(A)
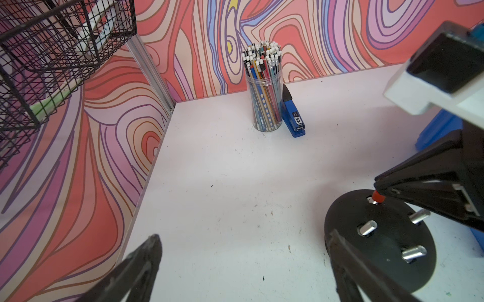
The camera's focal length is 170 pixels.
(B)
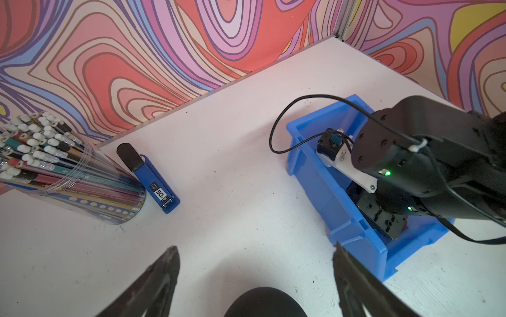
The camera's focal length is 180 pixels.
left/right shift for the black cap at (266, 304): Right by 13 millimetres.
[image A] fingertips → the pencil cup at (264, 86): 328 millimetres.
